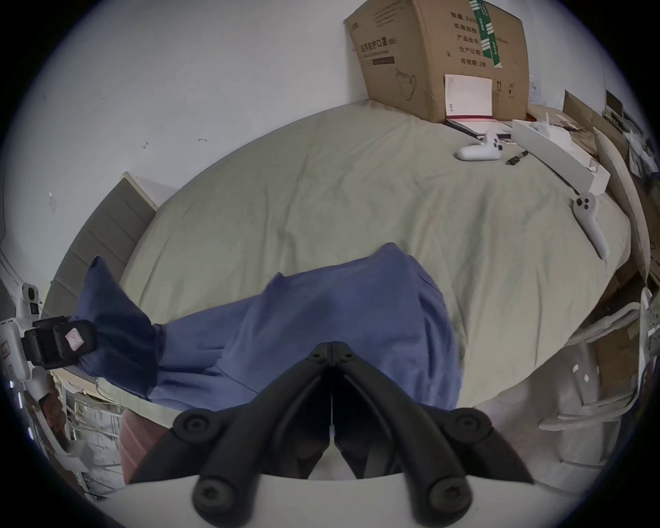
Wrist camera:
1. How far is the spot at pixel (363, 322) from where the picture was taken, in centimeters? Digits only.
18.1
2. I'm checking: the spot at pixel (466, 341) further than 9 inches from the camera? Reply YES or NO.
NO
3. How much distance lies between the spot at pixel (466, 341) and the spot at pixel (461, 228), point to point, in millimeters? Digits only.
143
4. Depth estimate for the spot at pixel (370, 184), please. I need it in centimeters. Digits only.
31.4
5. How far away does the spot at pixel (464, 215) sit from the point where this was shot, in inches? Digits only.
8.8
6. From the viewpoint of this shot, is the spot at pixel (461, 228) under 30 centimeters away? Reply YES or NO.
YES
